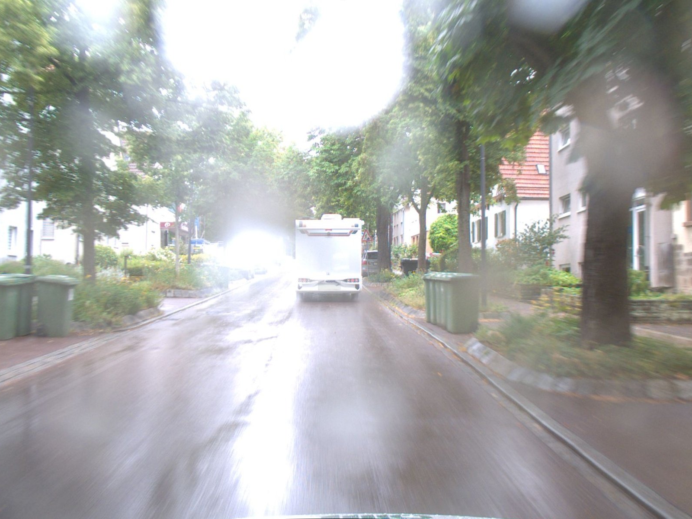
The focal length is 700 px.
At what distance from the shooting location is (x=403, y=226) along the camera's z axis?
68805 millimetres

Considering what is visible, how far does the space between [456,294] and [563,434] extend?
6.88 meters

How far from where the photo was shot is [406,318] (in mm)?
17174

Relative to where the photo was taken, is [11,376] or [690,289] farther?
[690,289]

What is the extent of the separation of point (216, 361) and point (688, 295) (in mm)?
11483

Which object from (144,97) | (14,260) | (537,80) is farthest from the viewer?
(14,260)

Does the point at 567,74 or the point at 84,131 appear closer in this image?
the point at 567,74

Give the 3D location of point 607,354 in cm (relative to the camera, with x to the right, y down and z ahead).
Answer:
(302, 105, 810)

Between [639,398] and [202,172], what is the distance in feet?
70.8

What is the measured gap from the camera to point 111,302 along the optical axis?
1507cm

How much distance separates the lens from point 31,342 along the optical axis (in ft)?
39.4

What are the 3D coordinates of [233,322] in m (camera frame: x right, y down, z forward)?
(-2.52, 1.35, 15.58)

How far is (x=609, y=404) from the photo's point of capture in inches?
278

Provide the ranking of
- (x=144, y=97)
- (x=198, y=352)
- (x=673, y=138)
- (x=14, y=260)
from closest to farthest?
(x=673, y=138), (x=198, y=352), (x=144, y=97), (x=14, y=260)

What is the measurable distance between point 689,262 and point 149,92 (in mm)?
14775

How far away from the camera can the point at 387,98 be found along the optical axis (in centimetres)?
1748

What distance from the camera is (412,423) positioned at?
21.1 ft

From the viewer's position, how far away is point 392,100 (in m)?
17.6

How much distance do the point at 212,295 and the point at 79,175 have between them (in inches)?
426

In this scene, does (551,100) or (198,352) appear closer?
(551,100)

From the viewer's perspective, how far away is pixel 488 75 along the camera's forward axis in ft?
32.4

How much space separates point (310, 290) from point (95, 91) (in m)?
9.06

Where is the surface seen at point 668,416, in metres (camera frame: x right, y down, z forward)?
(3.02, 1.40, 6.55)
